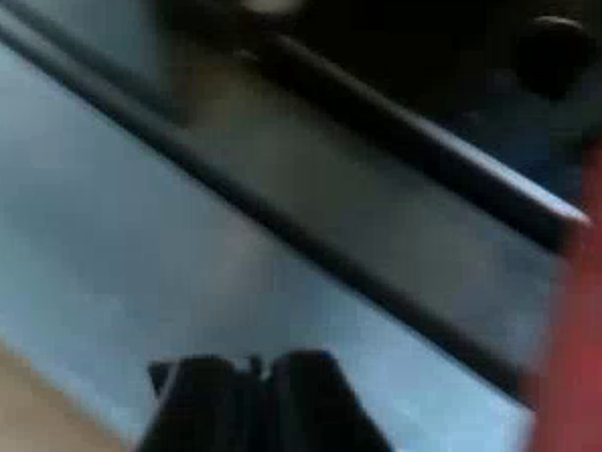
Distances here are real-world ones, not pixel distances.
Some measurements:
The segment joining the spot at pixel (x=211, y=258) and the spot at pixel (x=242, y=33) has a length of 51 mm.
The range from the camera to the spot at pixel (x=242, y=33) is 265 mm.
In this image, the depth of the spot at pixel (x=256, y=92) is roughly 263 mm.
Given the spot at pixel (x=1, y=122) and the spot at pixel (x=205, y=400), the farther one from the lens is the spot at pixel (x=1, y=122).
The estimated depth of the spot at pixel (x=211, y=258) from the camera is 251 mm.
